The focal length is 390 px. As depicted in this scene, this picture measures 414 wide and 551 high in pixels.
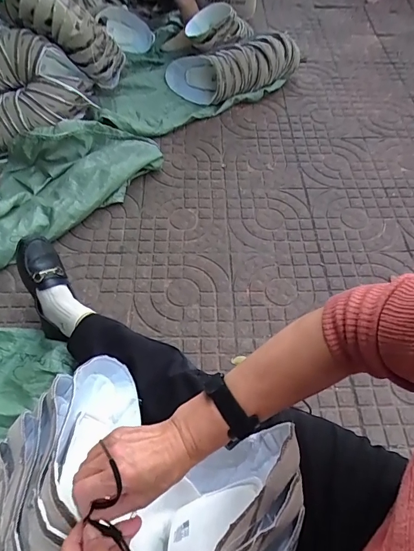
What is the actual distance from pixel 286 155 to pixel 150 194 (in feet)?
1.51

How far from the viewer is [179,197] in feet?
3.69

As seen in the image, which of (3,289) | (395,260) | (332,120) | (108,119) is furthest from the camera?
(332,120)

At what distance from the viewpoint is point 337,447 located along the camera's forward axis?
48.9cm

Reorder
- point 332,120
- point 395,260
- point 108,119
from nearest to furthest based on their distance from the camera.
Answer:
1. point 395,260
2. point 108,119
3. point 332,120

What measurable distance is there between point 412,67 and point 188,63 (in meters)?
0.85

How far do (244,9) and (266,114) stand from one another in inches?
12.42

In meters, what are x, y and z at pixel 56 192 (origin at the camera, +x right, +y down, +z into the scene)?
(-0.399, -0.218, 1.027)

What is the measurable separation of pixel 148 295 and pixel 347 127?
887mm

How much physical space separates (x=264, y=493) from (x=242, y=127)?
44.77 inches

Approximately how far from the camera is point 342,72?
1.37 m

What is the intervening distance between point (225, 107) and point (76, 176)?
0.56 m

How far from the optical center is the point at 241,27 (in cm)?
119.6

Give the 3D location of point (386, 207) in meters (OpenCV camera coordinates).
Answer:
(0.523, -0.198, 1.135)

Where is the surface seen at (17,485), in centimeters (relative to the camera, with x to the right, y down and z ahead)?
(-22.4, 24.8, 45.8)

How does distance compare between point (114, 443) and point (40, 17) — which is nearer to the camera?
point (114, 443)

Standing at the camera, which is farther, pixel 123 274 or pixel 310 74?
pixel 310 74

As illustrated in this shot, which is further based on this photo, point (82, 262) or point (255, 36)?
point (255, 36)

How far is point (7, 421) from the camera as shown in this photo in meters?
0.75

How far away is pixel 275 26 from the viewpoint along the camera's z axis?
1263mm

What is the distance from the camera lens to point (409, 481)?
27.7 cm

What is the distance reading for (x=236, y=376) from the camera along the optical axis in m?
0.41

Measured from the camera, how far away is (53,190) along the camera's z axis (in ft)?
3.40
